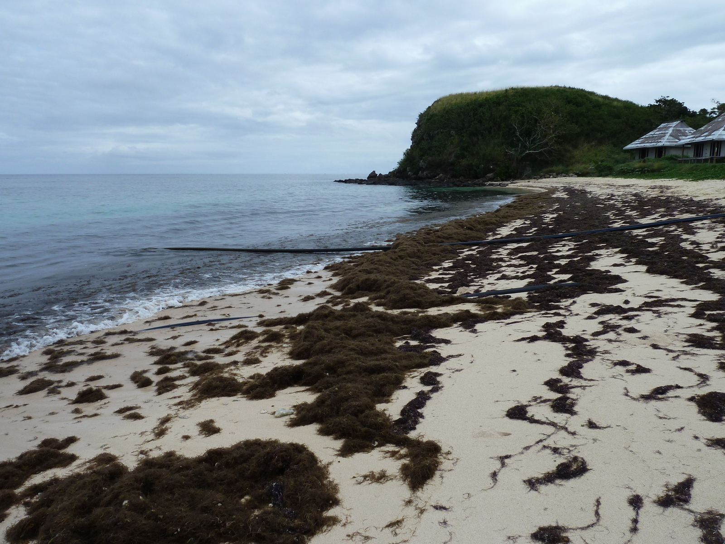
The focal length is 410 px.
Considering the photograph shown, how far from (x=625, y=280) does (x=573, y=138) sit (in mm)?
52665

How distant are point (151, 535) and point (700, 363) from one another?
3723mm

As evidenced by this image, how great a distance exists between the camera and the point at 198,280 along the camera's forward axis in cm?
944

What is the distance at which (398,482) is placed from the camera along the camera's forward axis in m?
2.28

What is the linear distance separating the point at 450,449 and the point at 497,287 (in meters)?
4.40

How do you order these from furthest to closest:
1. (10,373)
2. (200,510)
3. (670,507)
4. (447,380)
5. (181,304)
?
(181,304), (10,373), (447,380), (200,510), (670,507)

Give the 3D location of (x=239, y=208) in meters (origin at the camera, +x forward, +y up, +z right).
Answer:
(29.98, 4.64, -9.04)

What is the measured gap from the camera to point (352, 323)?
5.07m

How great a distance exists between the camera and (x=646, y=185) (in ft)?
72.1

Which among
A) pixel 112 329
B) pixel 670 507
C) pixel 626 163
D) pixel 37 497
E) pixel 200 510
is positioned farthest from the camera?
pixel 626 163

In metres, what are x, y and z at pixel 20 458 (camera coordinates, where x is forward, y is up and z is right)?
(2.98, -1.36, -2.50)

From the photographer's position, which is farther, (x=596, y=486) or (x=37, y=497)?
(x=37, y=497)

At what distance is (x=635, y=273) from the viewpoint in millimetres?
5957

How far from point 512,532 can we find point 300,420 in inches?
65.6

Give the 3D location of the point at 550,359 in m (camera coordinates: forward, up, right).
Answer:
(3.48, -0.74, 1.60)

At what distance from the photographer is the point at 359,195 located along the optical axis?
41.6 metres

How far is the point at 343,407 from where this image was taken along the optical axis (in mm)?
3039

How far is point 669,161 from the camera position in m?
32.9

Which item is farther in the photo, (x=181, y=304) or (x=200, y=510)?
(x=181, y=304)

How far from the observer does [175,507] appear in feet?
7.13

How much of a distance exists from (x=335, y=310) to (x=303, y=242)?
979 cm

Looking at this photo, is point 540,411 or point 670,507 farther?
point 540,411

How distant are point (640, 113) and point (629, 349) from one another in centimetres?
6135
